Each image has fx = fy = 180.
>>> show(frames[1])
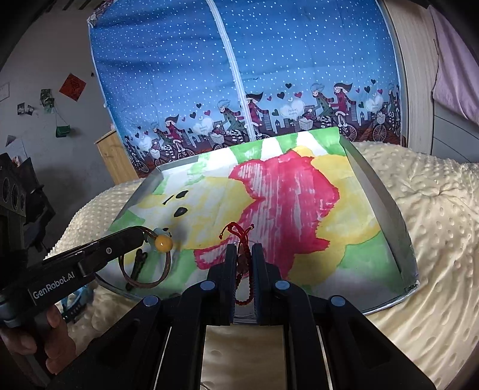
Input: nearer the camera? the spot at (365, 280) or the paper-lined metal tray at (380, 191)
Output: Closer: the spot at (365, 280)
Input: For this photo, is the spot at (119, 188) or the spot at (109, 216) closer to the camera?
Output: The spot at (109, 216) is the nearer one.
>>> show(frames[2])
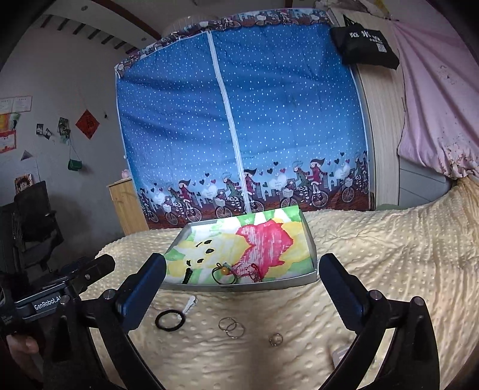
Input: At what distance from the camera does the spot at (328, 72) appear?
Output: I'd estimate 73.6 centimeters.
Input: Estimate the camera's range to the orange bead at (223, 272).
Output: It's 37.4 centimeters away.
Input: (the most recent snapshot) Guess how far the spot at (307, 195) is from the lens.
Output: Depth: 93.2 centimeters.
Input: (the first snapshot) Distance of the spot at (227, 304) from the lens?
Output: Somewhere near 6.8 centimeters.
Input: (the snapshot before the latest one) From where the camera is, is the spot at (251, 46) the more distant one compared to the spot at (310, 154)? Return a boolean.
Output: True
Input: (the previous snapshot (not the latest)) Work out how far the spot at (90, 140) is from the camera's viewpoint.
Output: Depth: 156.7 centimeters.
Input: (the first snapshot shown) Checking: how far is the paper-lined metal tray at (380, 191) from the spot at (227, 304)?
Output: Approximately 17.2 centimeters.
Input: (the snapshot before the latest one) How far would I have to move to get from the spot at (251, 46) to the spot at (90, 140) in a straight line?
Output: roughly 212.8 centimeters
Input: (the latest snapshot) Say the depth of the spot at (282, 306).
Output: Approximately 26.7 centimeters.
